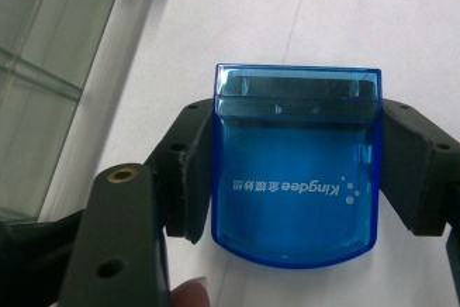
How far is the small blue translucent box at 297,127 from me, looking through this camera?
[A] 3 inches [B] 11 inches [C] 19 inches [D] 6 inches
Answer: [A] 3 inches
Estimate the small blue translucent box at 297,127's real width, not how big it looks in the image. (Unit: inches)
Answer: 2 inches
